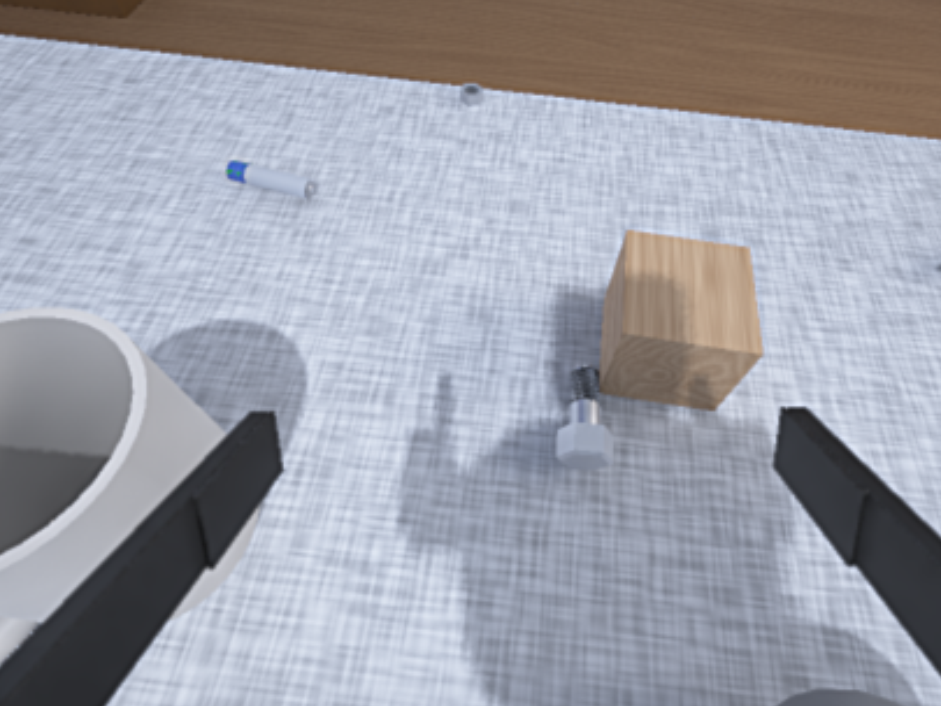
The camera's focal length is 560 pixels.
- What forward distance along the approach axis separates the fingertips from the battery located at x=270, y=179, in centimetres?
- Close to 20.3 centimetres.
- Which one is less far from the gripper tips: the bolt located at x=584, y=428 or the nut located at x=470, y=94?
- The closer one is the bolt.
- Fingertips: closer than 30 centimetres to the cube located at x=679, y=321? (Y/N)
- Y.
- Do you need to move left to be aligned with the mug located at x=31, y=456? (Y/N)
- Y.
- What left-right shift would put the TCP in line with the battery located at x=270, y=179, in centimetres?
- Best guess: 12.8 centimetres to the left.
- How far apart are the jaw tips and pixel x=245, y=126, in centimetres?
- roughly 29.9 centimetres
